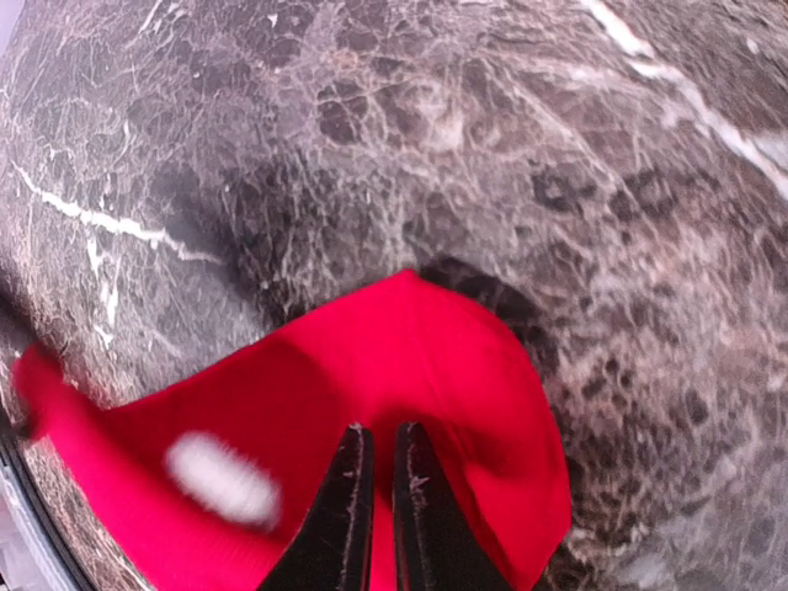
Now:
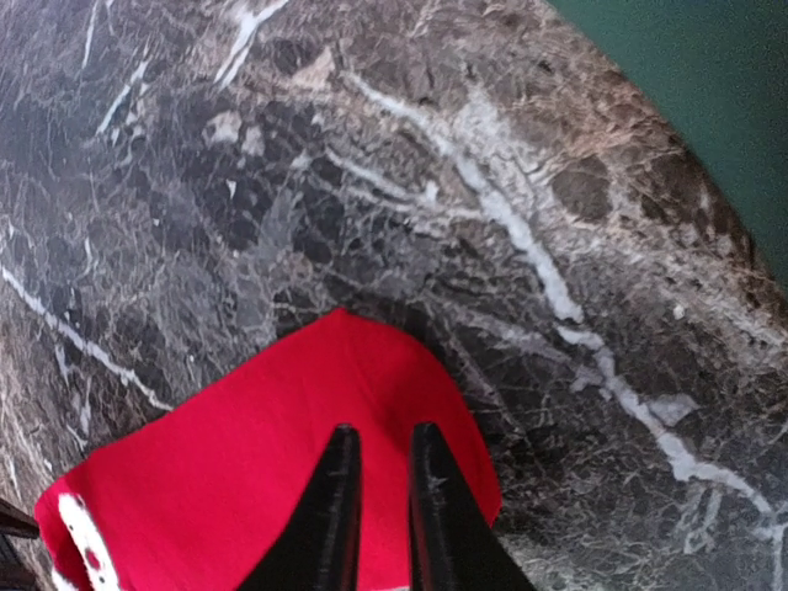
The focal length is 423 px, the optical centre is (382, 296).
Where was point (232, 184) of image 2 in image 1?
[273, 16]
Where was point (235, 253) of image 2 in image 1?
[277, 69]
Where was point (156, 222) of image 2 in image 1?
[197, 75]
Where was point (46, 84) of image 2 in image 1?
[88, 21]
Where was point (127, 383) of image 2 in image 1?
[157, 246]
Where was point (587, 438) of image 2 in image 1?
[697, 184]
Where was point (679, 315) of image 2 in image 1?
[754, 50]
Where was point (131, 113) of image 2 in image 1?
[173, 4]
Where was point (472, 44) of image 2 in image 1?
out of view
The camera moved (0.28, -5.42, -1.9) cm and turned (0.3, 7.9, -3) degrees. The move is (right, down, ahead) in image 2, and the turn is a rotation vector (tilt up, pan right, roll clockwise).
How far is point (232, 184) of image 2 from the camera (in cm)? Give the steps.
Same point in image 1: (273, 16)
Lens distortion: too large to triangulate
Depth ≈ 12.4 cm
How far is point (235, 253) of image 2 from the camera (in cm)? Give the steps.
Same point in image 1: (277, 69)
Lens distortion: too large to triangulate
Depth ≈ 12.3 cm
